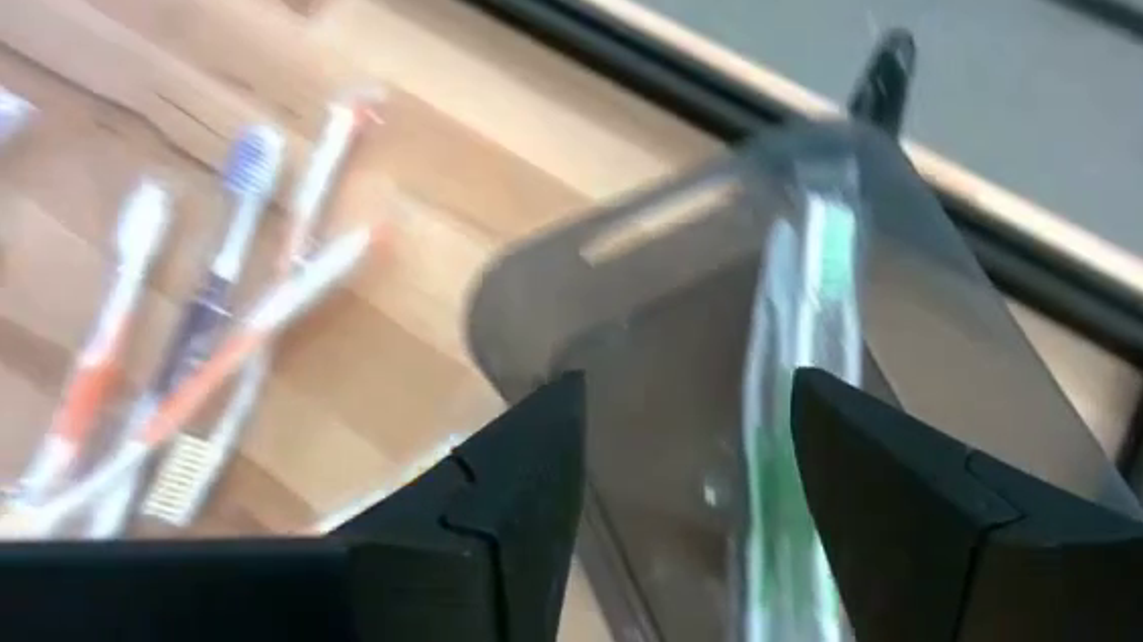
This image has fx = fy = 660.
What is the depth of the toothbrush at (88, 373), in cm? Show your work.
Physical size ≈ 12.7 cm
Opposite edges: (42, 498), (159, 187)
Apparent size = √((159 − 42)² + (498 − 187)²) = 332 px
Distance = focal length × physical size / apparent size = 660 × 12.7 / 332 = 25.2 cm
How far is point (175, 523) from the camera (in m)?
0.237
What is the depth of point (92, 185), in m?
0.286
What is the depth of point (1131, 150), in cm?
119.9
